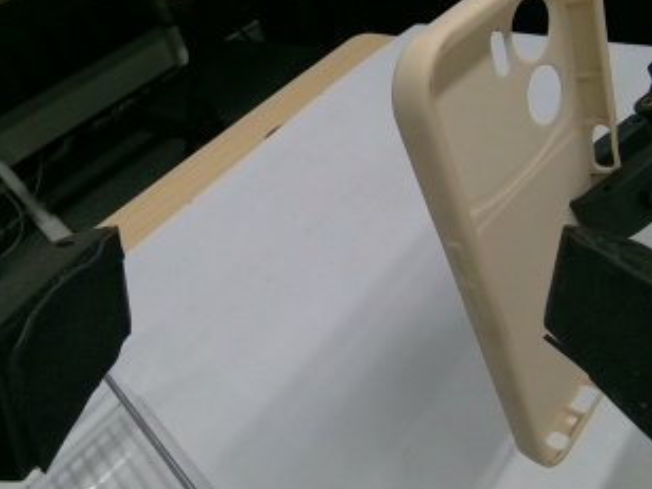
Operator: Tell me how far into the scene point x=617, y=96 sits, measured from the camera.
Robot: 421 millimetres
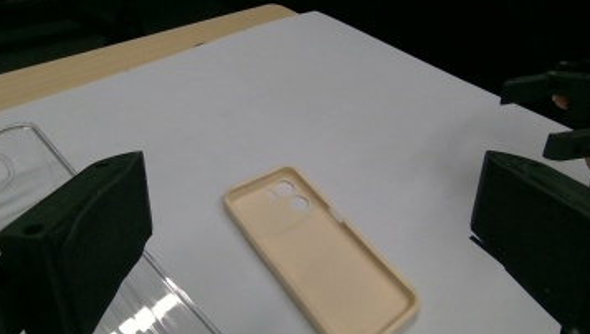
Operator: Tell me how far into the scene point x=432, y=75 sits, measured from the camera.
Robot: 570 millimetres
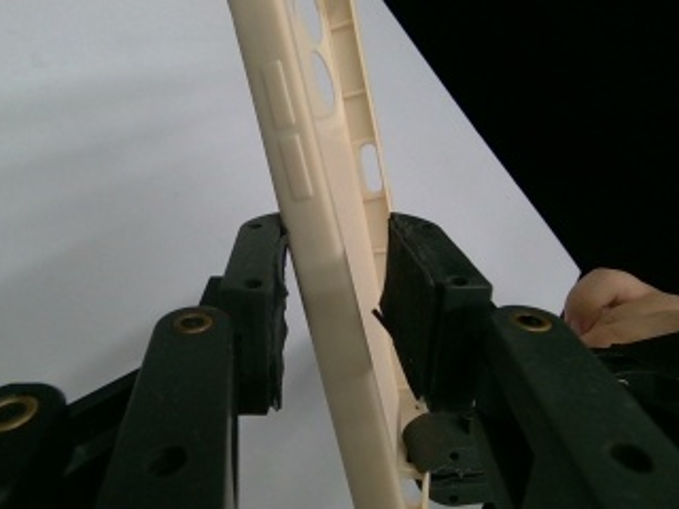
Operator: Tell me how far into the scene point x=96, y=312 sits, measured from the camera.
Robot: 195 millimetres
